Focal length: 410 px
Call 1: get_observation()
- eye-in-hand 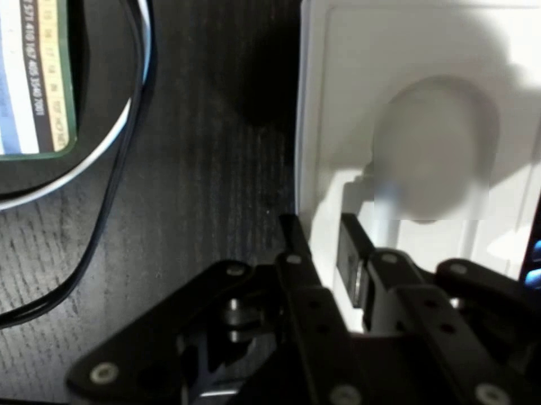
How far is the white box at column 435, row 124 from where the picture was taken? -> Roughly 6.6 inches from the viewpoint.
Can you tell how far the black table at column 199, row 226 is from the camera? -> 8.2 inches, roughly.
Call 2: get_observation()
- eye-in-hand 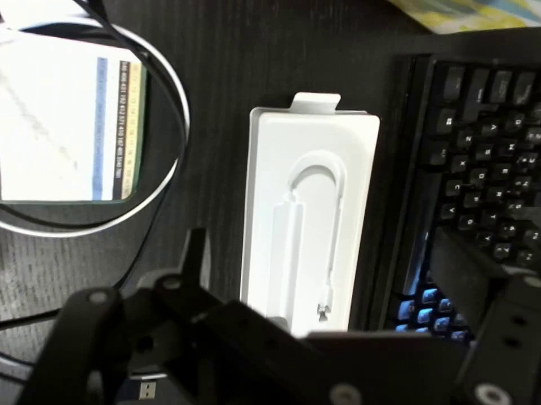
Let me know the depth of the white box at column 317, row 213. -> It's about 12.5 inches away.
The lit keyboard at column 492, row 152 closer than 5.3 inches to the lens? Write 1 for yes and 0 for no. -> 0
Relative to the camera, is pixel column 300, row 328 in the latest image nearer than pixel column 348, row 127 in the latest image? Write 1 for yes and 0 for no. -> 0
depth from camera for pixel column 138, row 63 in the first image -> That's 6.7 inches.
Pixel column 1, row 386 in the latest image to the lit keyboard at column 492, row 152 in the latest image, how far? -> Looks like 15.7 inches.
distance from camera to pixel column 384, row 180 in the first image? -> It's roughly 6.8 inches from the lens.
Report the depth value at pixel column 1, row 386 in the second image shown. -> Somewhere near 11.3 inches.
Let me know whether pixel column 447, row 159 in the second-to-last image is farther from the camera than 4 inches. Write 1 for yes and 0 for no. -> 1
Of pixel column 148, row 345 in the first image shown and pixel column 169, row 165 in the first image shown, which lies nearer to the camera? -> Pretty sure it's pixel column 148, row 345 in the first image shown.
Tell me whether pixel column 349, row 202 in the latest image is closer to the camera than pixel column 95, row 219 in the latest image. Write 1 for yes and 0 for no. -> 0
